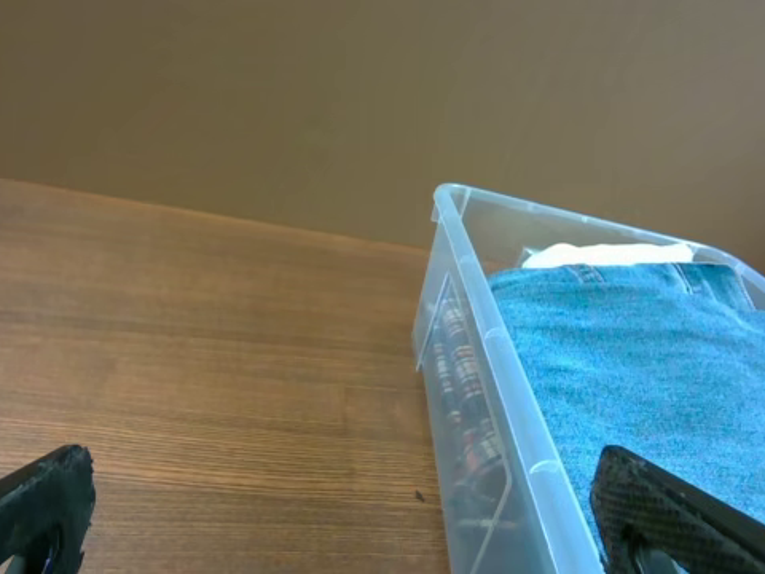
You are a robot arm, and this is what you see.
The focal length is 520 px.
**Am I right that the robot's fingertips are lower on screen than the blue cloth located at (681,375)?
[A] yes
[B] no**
A

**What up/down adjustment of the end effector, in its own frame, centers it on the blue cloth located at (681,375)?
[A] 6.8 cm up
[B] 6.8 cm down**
B

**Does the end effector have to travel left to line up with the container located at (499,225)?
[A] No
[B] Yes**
A

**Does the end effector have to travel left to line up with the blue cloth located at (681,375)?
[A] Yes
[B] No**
B

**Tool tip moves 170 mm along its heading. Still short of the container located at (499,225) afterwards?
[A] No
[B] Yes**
B

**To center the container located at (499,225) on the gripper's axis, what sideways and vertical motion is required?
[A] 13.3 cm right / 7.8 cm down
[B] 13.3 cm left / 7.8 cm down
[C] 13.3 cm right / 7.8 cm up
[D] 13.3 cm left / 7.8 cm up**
A

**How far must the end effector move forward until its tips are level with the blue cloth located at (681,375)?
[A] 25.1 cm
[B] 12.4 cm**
B

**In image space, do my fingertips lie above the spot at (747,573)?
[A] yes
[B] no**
A

